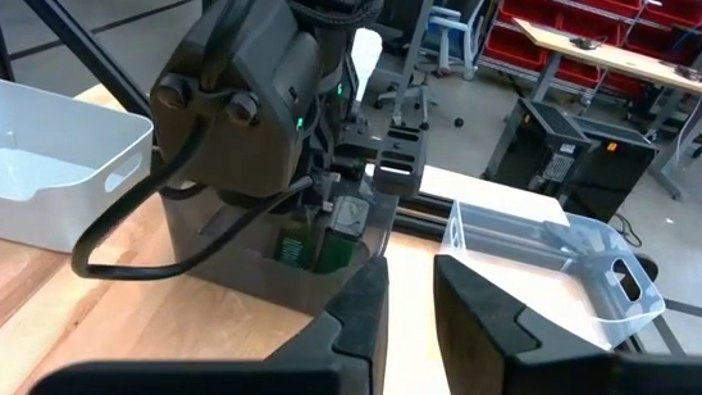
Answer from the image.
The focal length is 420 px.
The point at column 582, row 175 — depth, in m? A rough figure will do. 2.14 m
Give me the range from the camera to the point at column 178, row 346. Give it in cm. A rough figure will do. 33 cm
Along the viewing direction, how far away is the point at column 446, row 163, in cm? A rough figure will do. 255 cm
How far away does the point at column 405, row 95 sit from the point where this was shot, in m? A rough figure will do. 3.01 m
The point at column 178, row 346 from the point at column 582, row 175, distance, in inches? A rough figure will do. 90 in
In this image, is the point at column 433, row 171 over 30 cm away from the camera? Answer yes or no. Yes
